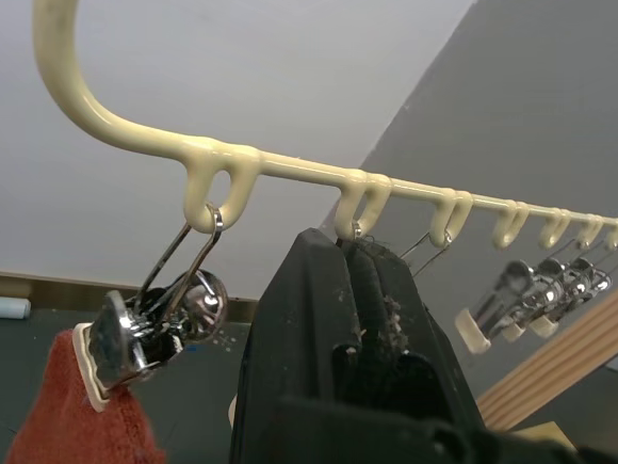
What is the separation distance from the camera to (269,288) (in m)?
0.08

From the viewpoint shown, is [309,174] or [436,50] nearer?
[309,174]

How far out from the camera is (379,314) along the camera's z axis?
2.78 inches

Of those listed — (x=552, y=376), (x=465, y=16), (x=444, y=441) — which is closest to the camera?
(x=444, y=441)

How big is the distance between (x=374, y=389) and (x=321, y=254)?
2.6 cm

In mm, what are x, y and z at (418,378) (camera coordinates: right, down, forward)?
(16, 22, 64)

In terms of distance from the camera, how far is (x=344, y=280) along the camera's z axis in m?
0.07

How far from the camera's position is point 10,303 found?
0.89 metres

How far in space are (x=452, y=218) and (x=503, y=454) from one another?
0.09m

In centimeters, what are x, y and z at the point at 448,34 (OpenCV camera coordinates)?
(32.3, -45.8, 96.9)

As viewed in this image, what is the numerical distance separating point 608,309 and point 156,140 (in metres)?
0.53

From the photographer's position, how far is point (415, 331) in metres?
0.07

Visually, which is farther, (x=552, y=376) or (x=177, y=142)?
(x=552, y=376)

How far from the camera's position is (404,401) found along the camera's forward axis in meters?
0.06

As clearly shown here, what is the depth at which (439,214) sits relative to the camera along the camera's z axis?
128 millimetres

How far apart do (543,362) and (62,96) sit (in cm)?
57.9

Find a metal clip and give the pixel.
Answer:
(155, 321)

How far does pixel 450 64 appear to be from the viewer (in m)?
0.90
